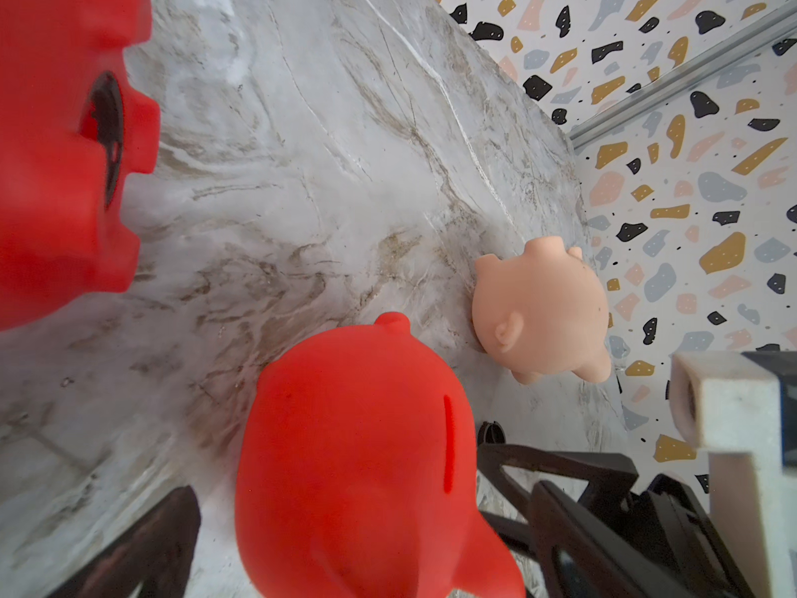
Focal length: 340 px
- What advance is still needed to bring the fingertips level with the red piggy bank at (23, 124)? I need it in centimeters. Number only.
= 1.9
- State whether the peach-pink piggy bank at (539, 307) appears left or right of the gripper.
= right
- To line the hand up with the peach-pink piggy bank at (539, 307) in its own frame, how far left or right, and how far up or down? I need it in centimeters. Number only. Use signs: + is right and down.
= [13.2, 2.6]
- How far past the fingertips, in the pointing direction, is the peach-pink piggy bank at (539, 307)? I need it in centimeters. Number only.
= 16.6
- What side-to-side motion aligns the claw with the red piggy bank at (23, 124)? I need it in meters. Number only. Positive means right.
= -0.073
